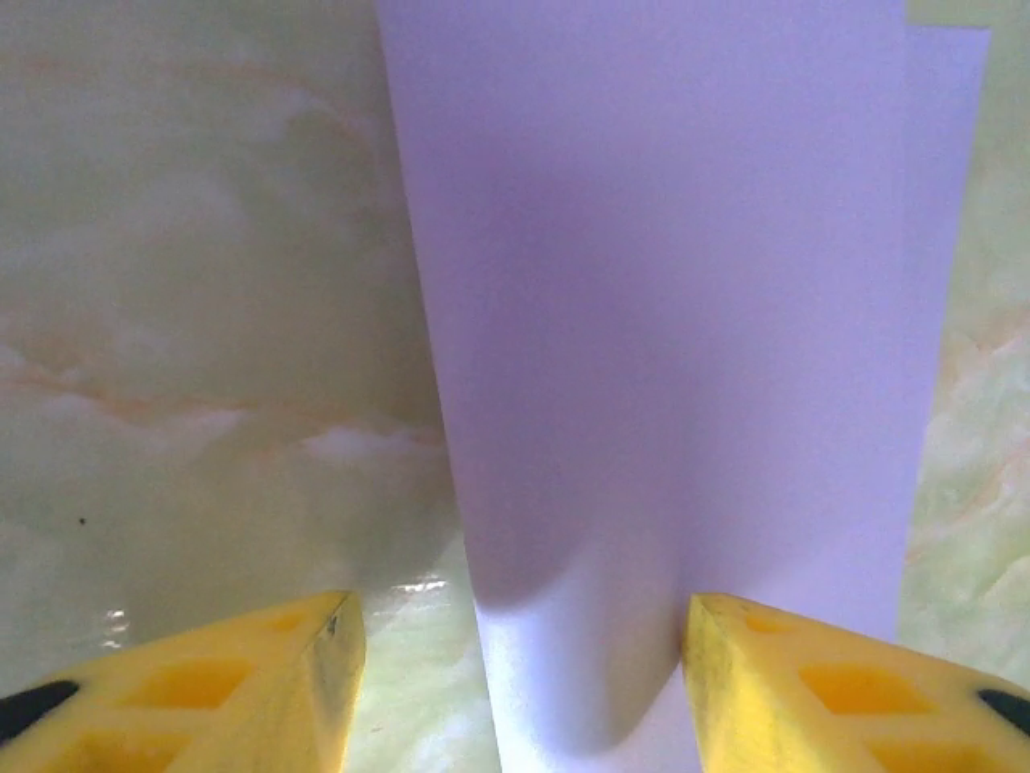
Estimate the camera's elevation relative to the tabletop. The lens's height over the tabletop is 8.5 centimetres.
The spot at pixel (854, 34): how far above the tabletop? Relative to the tabletop, the height of the spot at pixel (854, 34) is 0.0 centimetres.
